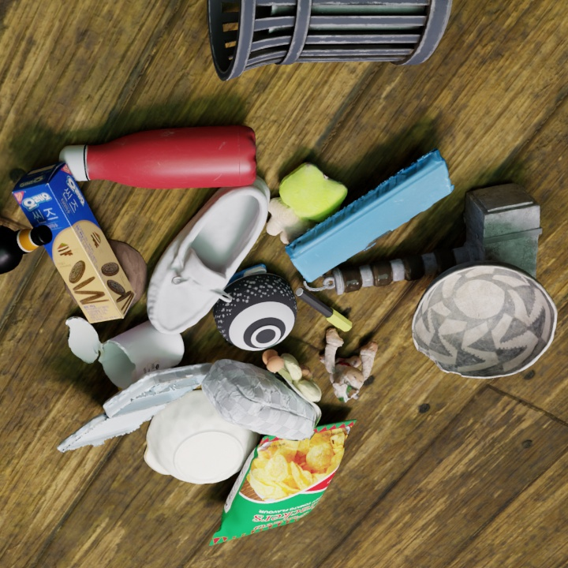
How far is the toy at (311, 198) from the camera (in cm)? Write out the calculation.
Edge pixels: (316, 166), (269, 235)
Actual size across the line of sight ≈ 11.1 cm
Size in the image = √((316 − 269)² + (235 − 166)²) = 83 px
Focal length ≈ 720 px
Depth = focal length × actual size ÷ size in the image = 720 × 11.1 ÷ 83 = 96.3 cm
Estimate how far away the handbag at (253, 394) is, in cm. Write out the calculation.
Edge pixels: (204, 378), (317, 424)
Actual size across the line of sight ≈ 17.7 cm
Size in the image = √((317 − 204)² + (424 − 378)²) = 122 px
Depth = focal length × actual size ÷ size in the image = 720 × 17.7 ÷ 122 = 104.5 cm
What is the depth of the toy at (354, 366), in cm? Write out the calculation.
Edge pixels: (328, 328), (346, 402)
Actual size across the line of sight ≈ 11.5 cm
Size in the image = √((346 − 328)² + (402 − 328)²) = 76 px
Depth = focal length × actual size ÷ size in the image = 720 × 11.5 ÷ 76 = 108.9 cm
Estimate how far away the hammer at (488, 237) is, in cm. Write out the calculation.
Edge pixels: (302, 284), (537, 260)
Actual size across the line of sight ≈ 33.4 cm
Size in the image = √((537 − 302)² + (284 − 260)²) = 236 px
Depth = focal length × actual size ÷ size in the image = 720 × 33.4 ÷ 236 = 101.9 cm
